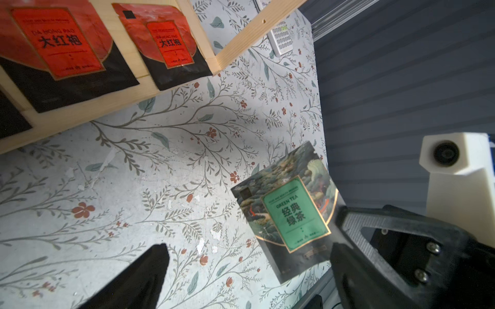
> The green label at (293, 210) width in mm?
35
> Give me the depth of the green label at (293, 210). Use mm.
141
